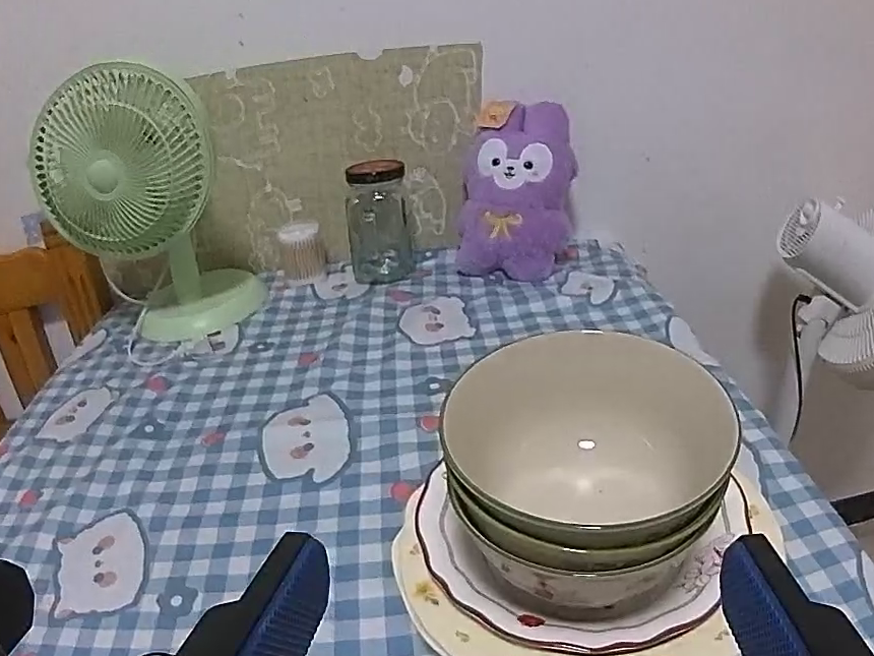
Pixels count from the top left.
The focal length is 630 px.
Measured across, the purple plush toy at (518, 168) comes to 12 centimeters.
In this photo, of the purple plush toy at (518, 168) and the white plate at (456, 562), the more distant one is the purple plush toy.
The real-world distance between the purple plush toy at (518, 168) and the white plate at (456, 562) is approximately 53 centimeters.
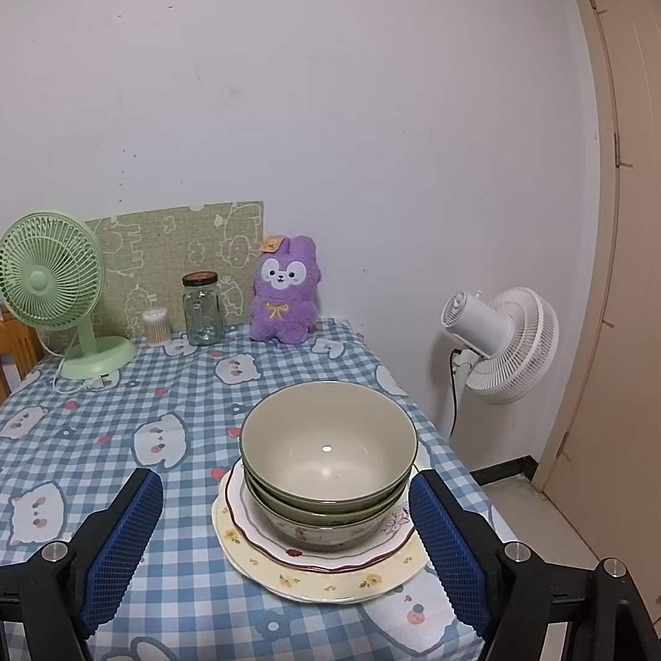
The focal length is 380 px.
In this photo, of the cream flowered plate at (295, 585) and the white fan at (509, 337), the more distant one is the white fan.
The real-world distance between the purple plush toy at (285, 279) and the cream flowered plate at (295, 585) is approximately 59 centimeters.
